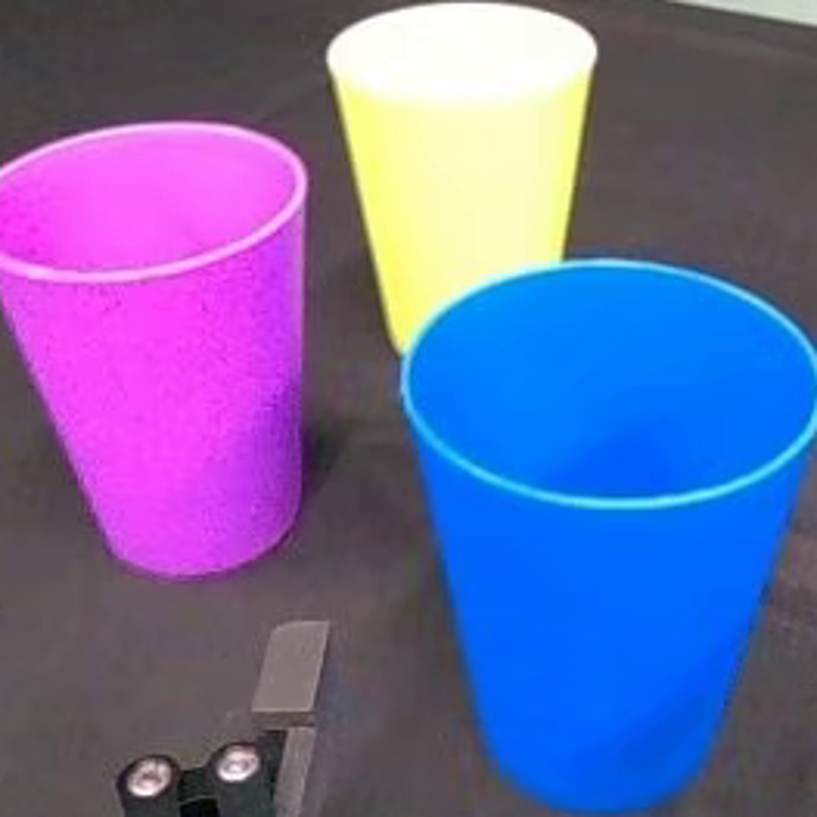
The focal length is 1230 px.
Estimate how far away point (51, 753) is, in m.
0.226
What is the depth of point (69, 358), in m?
0.220
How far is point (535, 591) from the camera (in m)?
0.175
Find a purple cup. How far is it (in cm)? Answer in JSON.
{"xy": [153, 340], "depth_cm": 21.6}
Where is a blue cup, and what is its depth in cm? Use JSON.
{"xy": [616, 517], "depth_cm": 15.9}
